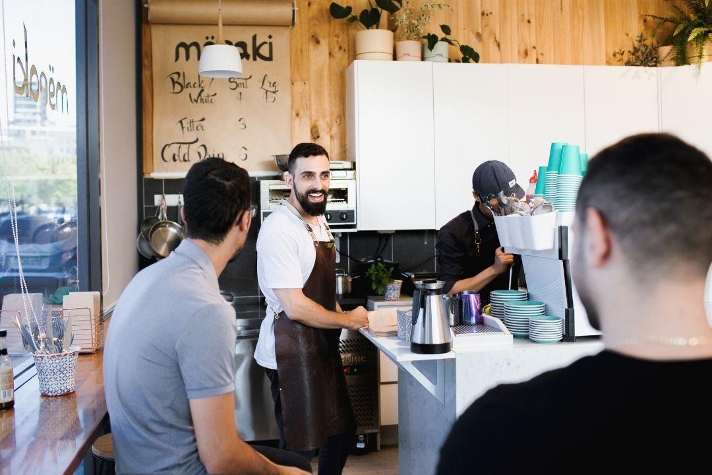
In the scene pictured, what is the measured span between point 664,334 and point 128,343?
47.7 inches

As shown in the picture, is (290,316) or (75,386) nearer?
(75,386)

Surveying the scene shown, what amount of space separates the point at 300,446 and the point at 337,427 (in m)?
0.18

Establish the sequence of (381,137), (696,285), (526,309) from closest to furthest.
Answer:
(696,285)
(526,309)
(381,137)

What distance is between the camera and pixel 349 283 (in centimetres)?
441

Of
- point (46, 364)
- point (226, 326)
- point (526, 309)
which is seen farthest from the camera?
point (526, 309)

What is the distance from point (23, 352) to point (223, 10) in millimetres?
2759

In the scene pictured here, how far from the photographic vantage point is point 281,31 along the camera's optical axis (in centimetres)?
463

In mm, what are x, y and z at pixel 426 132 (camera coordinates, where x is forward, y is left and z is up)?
(4418, -449, 666)

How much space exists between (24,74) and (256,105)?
7.77ft

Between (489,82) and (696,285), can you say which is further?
(489,82)

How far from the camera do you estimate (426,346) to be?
2.24m

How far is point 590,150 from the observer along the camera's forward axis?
182 inches

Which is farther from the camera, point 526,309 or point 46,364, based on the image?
point 526,309

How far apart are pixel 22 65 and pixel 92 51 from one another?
3.30 ft

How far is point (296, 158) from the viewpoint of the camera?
3.06 metres

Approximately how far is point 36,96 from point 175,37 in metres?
2.23

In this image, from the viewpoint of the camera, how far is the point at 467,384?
230cm

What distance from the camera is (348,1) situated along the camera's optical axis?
4719mm

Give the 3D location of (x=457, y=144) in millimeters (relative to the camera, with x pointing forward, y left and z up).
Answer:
(4453, -647, 596)

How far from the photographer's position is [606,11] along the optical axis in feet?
16.4

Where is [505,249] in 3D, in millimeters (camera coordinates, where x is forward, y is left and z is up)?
(2770, -593, -48)

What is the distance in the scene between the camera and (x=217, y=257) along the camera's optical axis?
183 cm
